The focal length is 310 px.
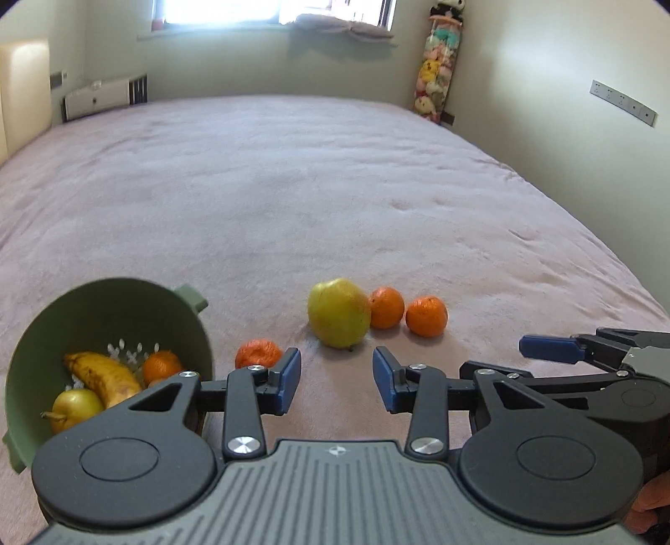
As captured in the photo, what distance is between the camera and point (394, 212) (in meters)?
0.53

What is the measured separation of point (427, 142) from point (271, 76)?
57.41 inches

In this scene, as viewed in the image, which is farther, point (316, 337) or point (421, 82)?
point (421, 82)

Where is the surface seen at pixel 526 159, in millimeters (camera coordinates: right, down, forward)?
(1186, -754, 1583)

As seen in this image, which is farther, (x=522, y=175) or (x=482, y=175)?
(x=522, y=175)

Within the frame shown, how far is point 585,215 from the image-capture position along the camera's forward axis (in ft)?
4.22

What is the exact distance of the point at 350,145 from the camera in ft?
2.59

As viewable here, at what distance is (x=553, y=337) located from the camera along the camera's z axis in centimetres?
17.8

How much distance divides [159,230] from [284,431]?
0.35 m

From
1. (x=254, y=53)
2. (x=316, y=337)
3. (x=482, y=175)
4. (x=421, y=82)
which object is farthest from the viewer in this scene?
(x=421, y=82)

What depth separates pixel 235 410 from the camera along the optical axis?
0.249 ft

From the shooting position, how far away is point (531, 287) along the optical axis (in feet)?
1.40

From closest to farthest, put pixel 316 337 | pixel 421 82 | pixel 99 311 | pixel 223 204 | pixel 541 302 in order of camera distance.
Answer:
pixel 99 311 < pixel 316 337 < pixel 541 302 < pixel 223 204 < pixel 421 82

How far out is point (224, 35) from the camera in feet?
4.85

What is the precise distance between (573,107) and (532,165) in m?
0.48

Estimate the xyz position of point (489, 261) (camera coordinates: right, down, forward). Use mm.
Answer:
(245, -31, 459)

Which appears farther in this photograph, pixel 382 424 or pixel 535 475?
pixel 382 424

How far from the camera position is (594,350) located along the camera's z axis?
148 mm

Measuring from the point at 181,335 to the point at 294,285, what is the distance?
0.511 ft

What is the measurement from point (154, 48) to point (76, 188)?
168.4 centimetres

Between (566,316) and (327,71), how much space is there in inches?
86.21

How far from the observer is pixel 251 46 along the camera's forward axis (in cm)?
159.3

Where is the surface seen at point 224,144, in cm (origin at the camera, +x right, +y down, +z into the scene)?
(-28.6, -34.8, 70.6)
